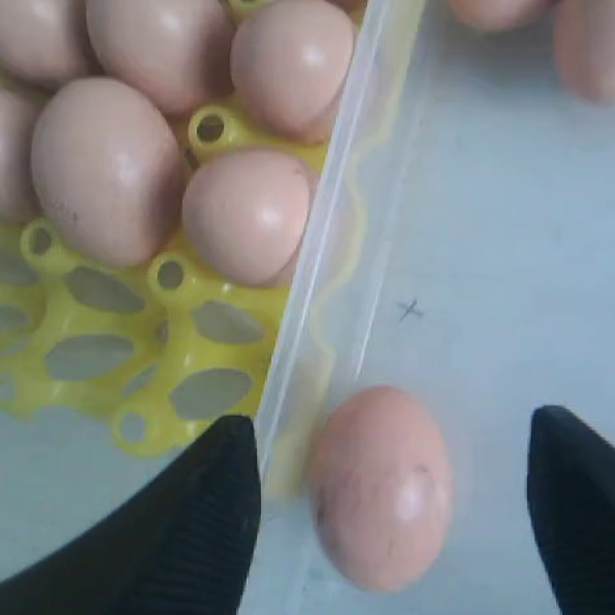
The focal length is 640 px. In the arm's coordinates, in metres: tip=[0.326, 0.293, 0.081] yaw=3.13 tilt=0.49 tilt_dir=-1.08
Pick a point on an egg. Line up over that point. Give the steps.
Egg: pixel (383, 488)
Where the gripper would land: (455, 399)
Error right in the picture ≈ -0.014 m
Error up in the picture ≈ -0.020 m
Picture right, in the arm's axes = (cos(yaw), sin(yaw)) = (cos(3.13), sin(3.13)) = (-1.000, 0.012)
Picture up, in the arm's axes = (-sin(yaw), cos(yaw)) = (-0.012, -1.000)
Move = error right × picture right + error up × picture up = -0.014 × (-1.000, 0.012) + (-0.020) × (-0.012, -1.000) = (0.014, 0.020) m
Goal = tip + move = (0.326, 0.293) + (0.014, 0.020) = (0.340, 0.313) m
Length of the move = √(0.014² + 0.020²) = 0.024 m
Lined up before the move (within 0.02 m)? 0.024 ≥ 0.02, so no
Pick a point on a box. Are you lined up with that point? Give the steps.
Box: pixel (348, 186)
Where the gripper would land: (455, 399)
Error right in the picture ≈ -0.028 m
Error up in the picture ≈ 0.066 m
Picture right, in the arm's axes = (cos(yaw), sin(yaw)) = (cos(3.13), sin(3.13)) = (-1.000, 0.012)
Picture up, in the arm's axes = (-sin(yaw), cos(yaw)) = (-0.012, -1.000)
Move = error right × picture right + error up × picture up = -0.028 × (-1.000, 0.012) + 0.066 × (-0.012, -1.000) = (0.027, -0.066) m
Goal = tip + move = (0.326, 0.293) + (0.027, -0.066) = (0.353, 0.227) m
Length of the move = √(0.027² + (-0.066)²) = 0.071 m
Lined up (within 0.02 m)? 0.071 ≥ 0.02, so no
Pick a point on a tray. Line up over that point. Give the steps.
Tray: pixel (45, 370)
Where the gripper would land: (455, 399)
Error right in the picture ≈ -0.129 m
Error up in the picture ≈ 0.008 m
Picture right, in the arm's axes = (cos(yaw), sin(yaw)) = (cos(3.13), sin(3.13)) = (-1.000, 0.012)
Picture up, in the arm's axes = (-sin(yaw), cos(yaw)) = (-0.012, -1.000)
Move = error right × picture right + error up × picture up = -0.129 × (-1.000, 0.012) + 0.008 × (-0.012, -1.000) = (0.129, -0.010) m
Goal = tip + move = (0.326, 0.293) + (0.129, -0.010) = (0.455, 0.283) m
Length of the move = √(0.129² + (-0.010)²) = 0.129 m
Lined up before the move (within 0.02 m)? 0.129 ≥ 0.02, so no
